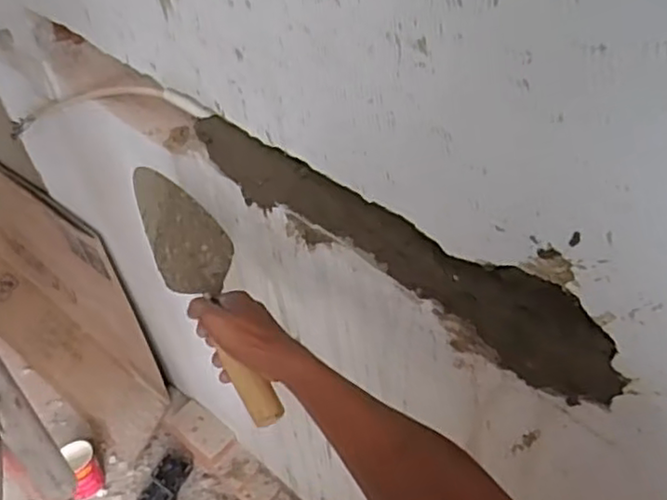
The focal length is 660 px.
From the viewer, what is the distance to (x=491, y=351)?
58.1 cm

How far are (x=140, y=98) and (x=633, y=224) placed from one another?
2.133 feet

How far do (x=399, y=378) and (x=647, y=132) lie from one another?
467mm

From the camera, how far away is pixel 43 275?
5.963 feet

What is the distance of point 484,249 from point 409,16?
0.607 feet

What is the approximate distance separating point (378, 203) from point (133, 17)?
0.322 m

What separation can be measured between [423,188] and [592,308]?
5.87 inches

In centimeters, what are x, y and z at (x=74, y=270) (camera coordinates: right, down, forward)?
(-67.2, 5.4, 170.0)

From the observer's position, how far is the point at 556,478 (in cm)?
63.1

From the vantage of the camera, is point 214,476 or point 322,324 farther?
point 214,476

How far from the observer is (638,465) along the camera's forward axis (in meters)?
0.535

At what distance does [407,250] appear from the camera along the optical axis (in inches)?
22.99

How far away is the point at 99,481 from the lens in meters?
1.573

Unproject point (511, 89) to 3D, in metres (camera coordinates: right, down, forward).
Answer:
(0.105, -0.095, 0.391)

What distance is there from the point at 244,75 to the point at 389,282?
233 mm

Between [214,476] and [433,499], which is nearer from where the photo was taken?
[433,499]

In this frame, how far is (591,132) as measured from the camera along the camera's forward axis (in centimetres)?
37.1

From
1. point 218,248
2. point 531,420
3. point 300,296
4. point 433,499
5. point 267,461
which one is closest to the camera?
point 433,499

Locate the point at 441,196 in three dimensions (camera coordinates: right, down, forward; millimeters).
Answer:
(82, -41, 499)

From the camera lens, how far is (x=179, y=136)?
2.632 ft

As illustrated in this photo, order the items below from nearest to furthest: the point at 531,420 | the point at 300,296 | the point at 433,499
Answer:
the point at 433,499
the point at 531,420
the point at 300,296

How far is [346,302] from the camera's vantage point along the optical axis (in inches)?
28.45

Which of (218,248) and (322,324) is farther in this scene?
(322,324)
